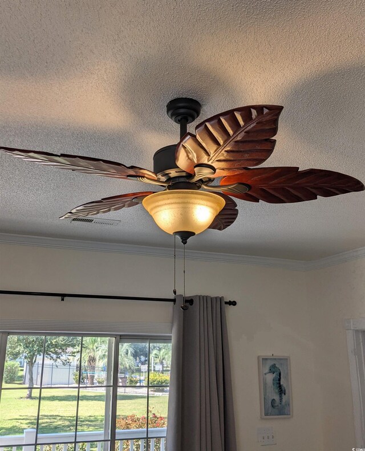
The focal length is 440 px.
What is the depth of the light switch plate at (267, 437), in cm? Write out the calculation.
Opposite edges: (257, 436), (274, 436)
True size ≈ 15.6 cm
Size in pixels = 274 − 257 = 17 px
Depth = focal length × true size ÷ size in pixels = 440 × 15.6 ÷ 17 = 403.8 cm
